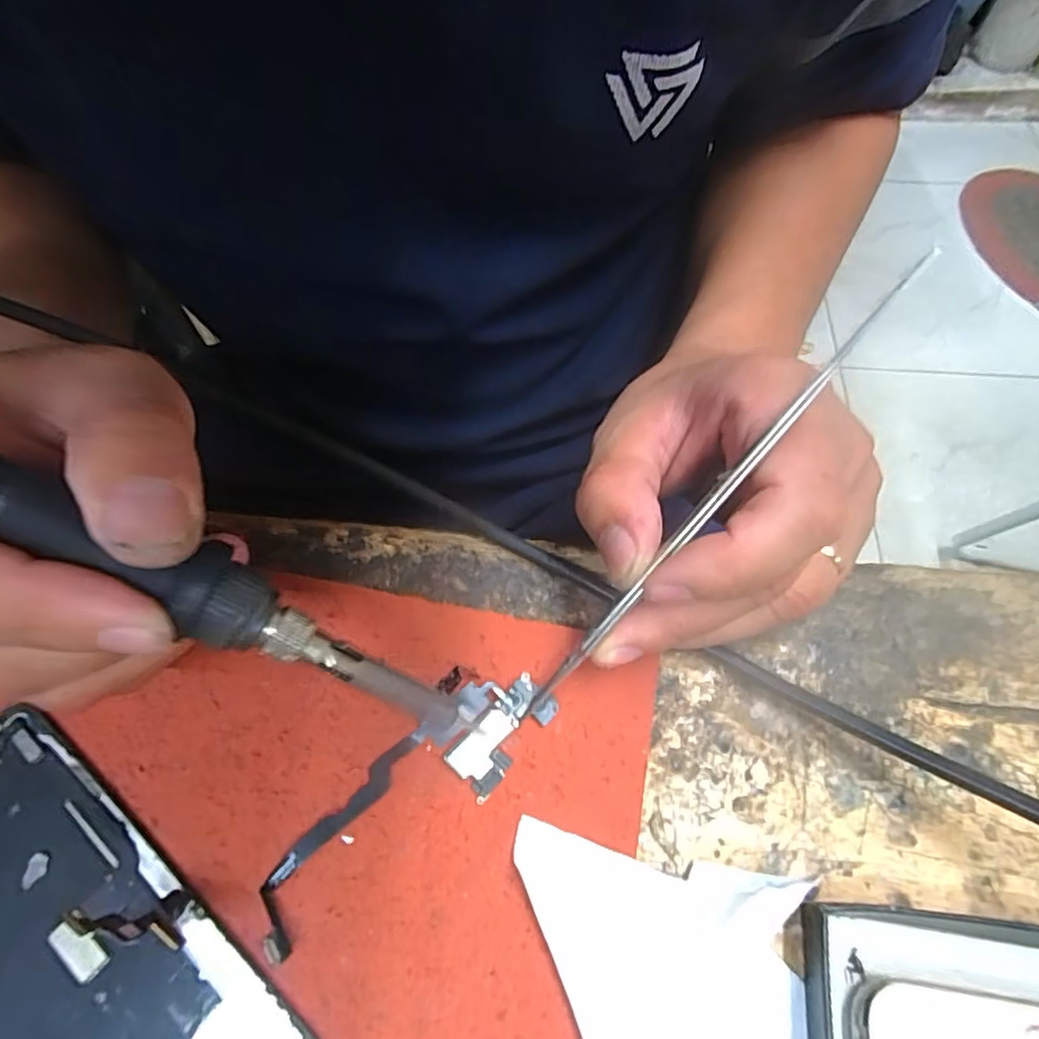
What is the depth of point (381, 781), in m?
0.171
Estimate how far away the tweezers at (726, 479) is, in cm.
16.2
